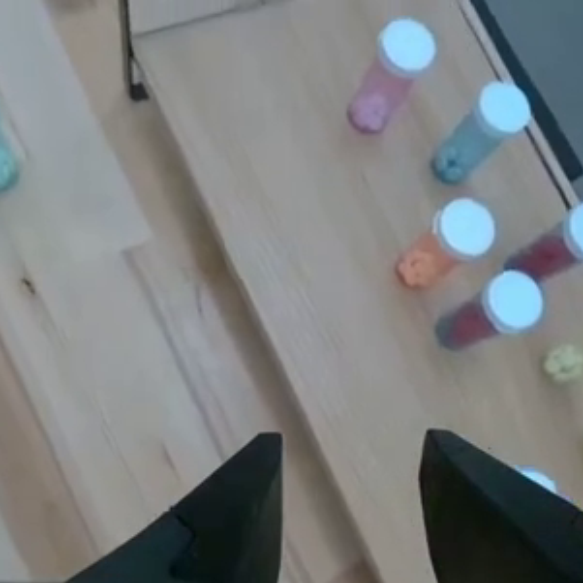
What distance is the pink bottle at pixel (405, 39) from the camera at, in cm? Around 29.1 centimetres
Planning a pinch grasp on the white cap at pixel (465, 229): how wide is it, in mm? Around 27 millimetres
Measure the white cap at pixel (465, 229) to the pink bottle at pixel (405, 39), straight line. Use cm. Around 9.5 centimetres
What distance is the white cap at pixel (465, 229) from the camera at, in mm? Around 280 millimetres
